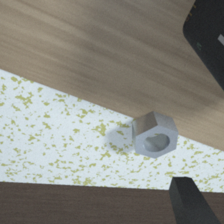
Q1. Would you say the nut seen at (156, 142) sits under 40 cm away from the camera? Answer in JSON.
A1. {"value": true}

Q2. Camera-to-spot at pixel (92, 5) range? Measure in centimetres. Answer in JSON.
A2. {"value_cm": 19.6}

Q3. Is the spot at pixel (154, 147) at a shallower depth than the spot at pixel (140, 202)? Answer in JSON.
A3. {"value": true}

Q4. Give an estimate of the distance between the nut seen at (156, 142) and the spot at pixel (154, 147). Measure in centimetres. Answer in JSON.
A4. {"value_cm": 0.7}

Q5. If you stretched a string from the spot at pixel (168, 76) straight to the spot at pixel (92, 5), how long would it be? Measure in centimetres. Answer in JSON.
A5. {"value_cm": 8.9}

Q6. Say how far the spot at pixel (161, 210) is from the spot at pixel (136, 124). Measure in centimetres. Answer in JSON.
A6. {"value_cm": 174.6}

